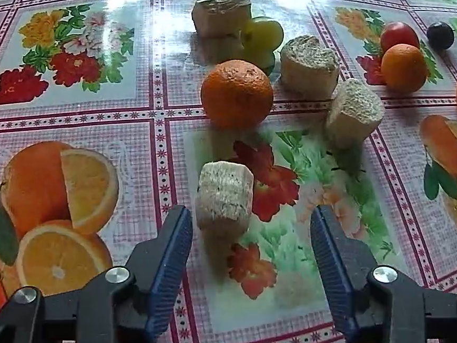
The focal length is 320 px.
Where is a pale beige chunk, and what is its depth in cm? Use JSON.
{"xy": [308, 64], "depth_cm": 17.4}
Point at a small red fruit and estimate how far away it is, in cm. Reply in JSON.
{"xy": [396, 34], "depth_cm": 21.8}
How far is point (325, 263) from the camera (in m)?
0.094
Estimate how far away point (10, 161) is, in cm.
13.5
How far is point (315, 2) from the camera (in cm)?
25.9
